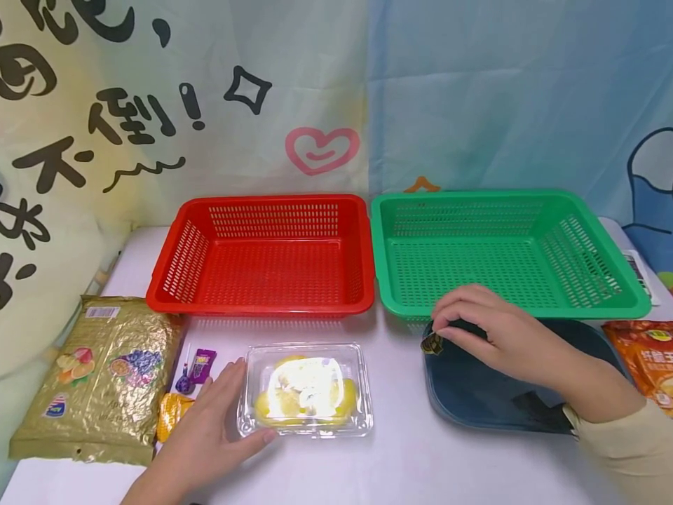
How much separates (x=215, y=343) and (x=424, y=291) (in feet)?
1.210

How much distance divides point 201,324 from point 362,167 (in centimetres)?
41.4

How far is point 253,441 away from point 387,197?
18.47 inches

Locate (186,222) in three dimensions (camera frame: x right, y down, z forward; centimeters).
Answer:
(-27.5, -6.2, 61.2)

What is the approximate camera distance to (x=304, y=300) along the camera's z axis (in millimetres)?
610

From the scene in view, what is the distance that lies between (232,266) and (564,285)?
0.574 metres

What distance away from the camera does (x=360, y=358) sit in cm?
48.6

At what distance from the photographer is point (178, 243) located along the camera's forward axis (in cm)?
58.3

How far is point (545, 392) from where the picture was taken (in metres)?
0.409

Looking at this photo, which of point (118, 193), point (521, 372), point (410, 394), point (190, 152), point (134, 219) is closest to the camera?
point (521, 372)

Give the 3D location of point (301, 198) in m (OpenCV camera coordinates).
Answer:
(-0.066, -0.112, 0.649)

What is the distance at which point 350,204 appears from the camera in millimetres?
626

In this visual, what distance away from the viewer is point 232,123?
0.534 m

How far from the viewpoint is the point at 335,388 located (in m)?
0.480

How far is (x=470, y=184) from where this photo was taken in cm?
65.6

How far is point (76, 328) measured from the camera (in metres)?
0.531

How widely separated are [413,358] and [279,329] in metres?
0.220

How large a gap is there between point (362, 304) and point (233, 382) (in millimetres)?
212

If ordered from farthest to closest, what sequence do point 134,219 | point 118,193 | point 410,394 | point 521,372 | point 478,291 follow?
point 134,219 → point 118,193 → point 410,394 → point 478,291 → point 521,372

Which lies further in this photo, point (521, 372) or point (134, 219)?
point (134, 219)

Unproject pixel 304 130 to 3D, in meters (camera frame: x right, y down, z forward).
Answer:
(-0.051, -0.215, 0.547)

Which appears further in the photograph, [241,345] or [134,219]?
[134,219]
